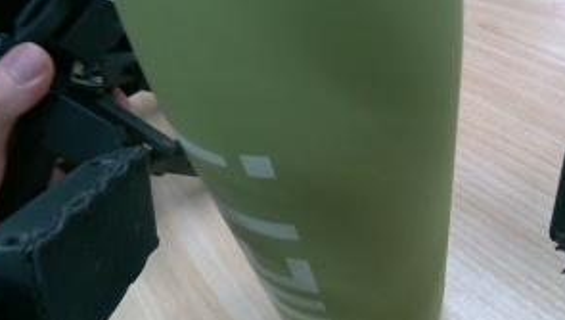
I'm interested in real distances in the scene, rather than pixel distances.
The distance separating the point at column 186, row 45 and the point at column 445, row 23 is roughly two inches.
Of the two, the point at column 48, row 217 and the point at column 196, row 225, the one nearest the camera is the point at column 48, row 217.
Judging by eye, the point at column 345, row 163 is three inches from the camera.
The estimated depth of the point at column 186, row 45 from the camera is three inches.
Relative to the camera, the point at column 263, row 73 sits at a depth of three inches.
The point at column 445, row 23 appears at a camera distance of three inches.
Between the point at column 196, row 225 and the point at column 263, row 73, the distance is seven inches.
